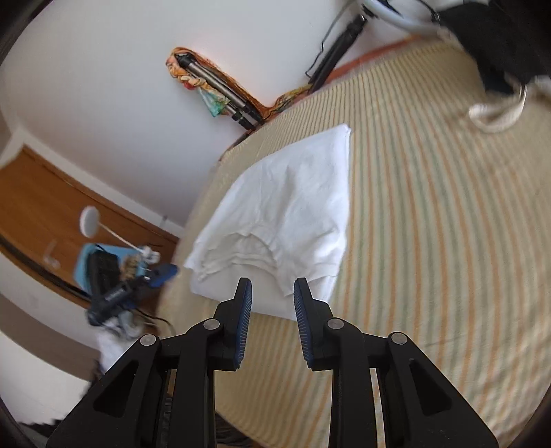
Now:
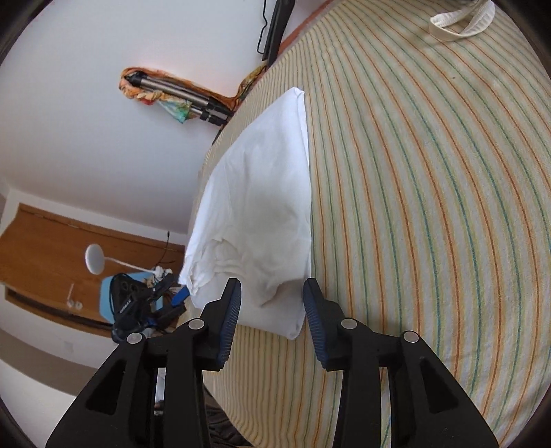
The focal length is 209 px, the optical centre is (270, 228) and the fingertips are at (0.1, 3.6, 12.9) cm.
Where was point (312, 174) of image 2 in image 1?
[350, 200]
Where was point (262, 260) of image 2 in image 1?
[299, 259]
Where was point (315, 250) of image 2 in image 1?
[343, 259]
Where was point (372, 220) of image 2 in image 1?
[393, 244]
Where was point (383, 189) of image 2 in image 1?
[404, 224]
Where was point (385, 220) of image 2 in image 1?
[403, 246]
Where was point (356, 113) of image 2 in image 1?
[393, 164]
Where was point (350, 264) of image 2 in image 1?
[371, 273]
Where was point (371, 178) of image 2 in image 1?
[397, 215]
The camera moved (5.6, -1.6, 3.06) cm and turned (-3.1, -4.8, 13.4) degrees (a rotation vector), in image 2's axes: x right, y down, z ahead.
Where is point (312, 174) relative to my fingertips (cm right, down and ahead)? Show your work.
In image 1: (350, 200)
Lens distortion: small
With the camera's turn undone = (350, 200) rotated by (3.1, 4.8, -13.4) degrees = (361, 166)
Parallax in x = 361 - 312 = 49 px
Pixels from centre = 361 - 270 = 91 px
Depth = (focal length * move right - pixels from centre * move ahead) / parallax = (209 * 5.6 - 91 * 3.06) / 49 = (1170.4 - 278.46) / 49 = 891.94 / 49 = 18.2 cm
Right of the camera: about 3.8 cm
Down from the camera: about -4.9 cm
Offset = (right, down, depth) - fingertips = (3.8, -4.9, 18.2) - (0.1, 3.6, 12.9) = (3.7, -8.5, 5.3) cm
Between the fingers? no
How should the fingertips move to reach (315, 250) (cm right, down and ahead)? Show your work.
In image 1: (343, 259)
Lens distortion: too large to triangulate
Depth: about 15.4 cm
Right of the camera: about 3.5 cm
Down from the camera: about 1.7 cm
Offset = (right, down, depth) - fingertips = (3.5, 1.7, 15.4) - (0.1, 3.6, 12.9) = (3.4, -1.9, 2.5) cm
Between the fingers? no
